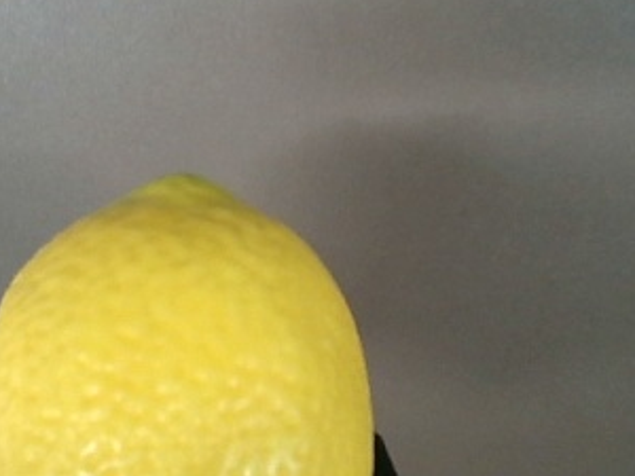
Camera distance of the point at [456, 223] (inches)? Digits only. 10.4
Camera distance of the point at [608, 123] (inches)? Digits only. 10.1
Camera distance of the point at [259, 383] (inches)? Digits only. 4.3
Camera distance of the point at [183, 132] (inches)? Digits only. 10.1
Camera distance of the point at [7, 383] (inches)? Digits only. 4.4
Camera distance of the point at [81, 434] (inches)? Digits only. 4.1
How far away does the point at [291, 121] sit from the point where this was shot (inches)? Digits only. 10.1
What is the direct line distance between the point at [291, 121] and the point at [456, 223] (inches)? Digits only. 2.4
